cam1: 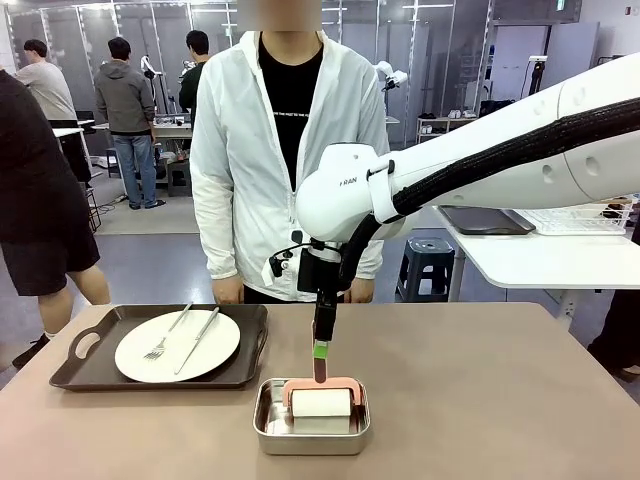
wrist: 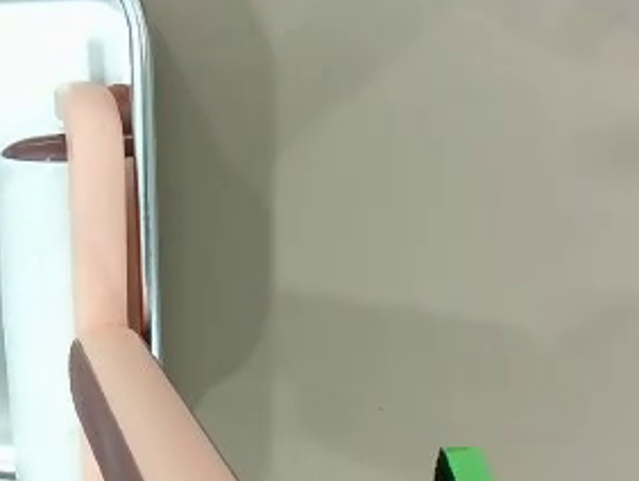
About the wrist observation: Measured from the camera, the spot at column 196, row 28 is 0.24 m away.
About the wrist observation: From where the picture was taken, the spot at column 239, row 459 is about 0.27 m away.
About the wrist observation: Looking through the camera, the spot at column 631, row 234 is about 0.25 m away.
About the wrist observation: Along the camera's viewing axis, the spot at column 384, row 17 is 0.24 m out.
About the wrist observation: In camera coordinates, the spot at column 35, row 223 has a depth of 0.20 m.
